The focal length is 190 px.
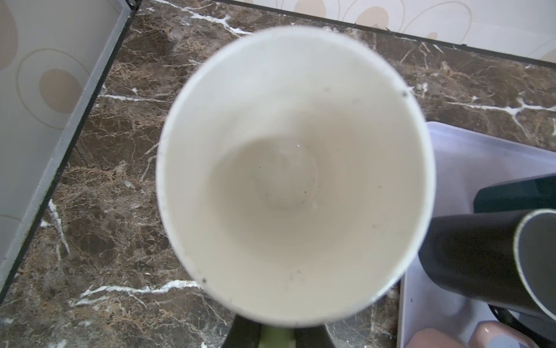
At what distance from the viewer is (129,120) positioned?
267 mm

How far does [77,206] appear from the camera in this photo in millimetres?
237

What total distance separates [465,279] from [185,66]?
412mm

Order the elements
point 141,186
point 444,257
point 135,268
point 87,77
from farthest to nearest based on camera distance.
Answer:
point 87,77 > point 141,186 > point 135,268 > point 444,257

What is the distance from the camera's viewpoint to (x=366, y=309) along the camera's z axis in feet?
0.725

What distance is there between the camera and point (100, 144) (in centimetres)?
25.7

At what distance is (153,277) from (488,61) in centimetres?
57.2

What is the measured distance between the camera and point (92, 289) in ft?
0.711

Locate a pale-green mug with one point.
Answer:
(294, 168)

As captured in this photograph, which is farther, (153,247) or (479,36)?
(479,36)

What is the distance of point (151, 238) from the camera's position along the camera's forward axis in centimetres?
23.1

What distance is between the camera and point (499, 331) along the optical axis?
7.83 inches

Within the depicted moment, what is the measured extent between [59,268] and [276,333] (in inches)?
11.74

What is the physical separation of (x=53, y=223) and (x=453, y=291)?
46.7 cm

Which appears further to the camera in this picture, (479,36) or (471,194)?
(479,36)

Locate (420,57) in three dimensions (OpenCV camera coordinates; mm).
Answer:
(235, -178, 315)

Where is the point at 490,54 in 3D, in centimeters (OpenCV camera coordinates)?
(36.4, -19.0, 32.9)

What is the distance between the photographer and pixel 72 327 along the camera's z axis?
20.7 cm
